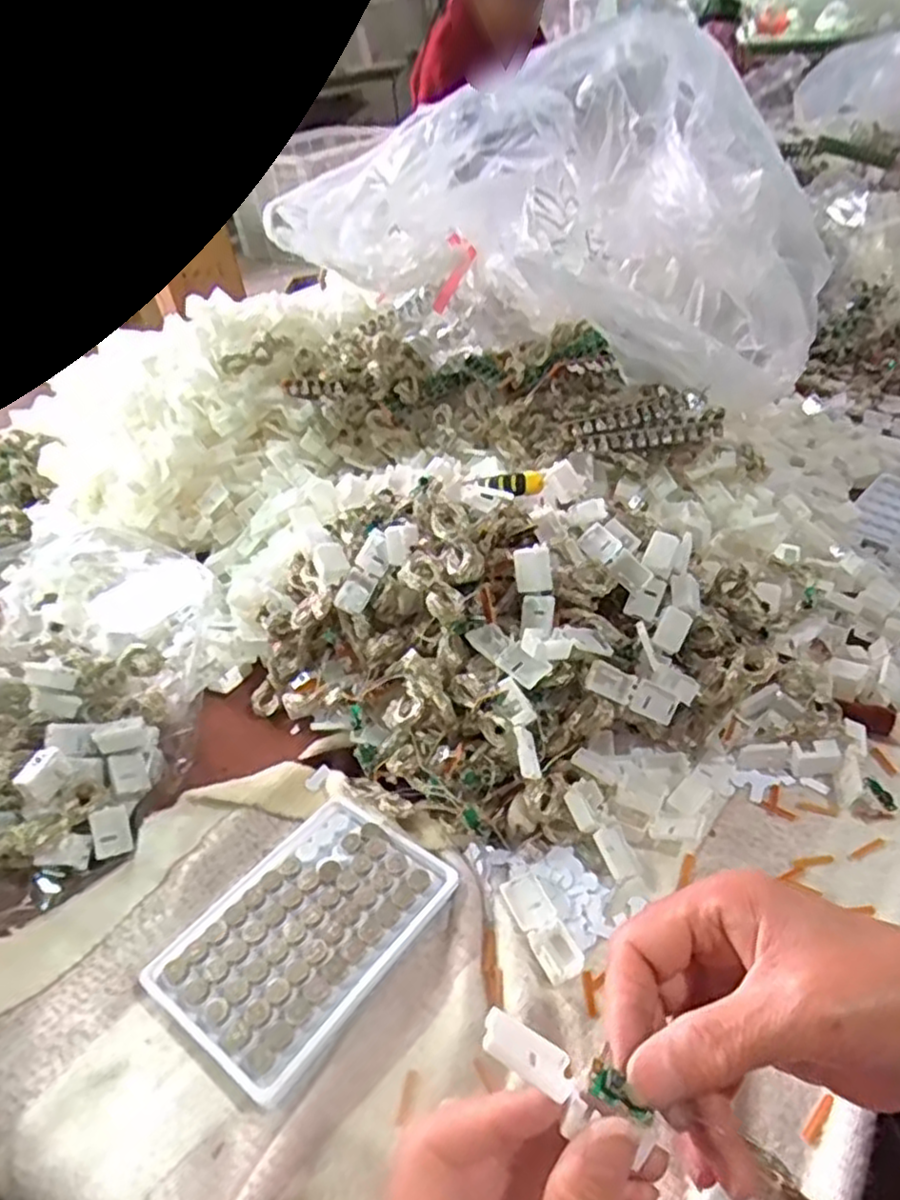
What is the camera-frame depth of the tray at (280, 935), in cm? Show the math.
Edges: (196, 1046), (406, 837)
True size parallel to the image plane ≈ 14.7 cm
Size in the image = √((406 - 196)² + (1046 - 837)²) = 296 px
Focal length ≈ 730 px
Distance from the camera = focal length · true size / size in the image = 730 · 14.7 / 296 = 36.3 cm
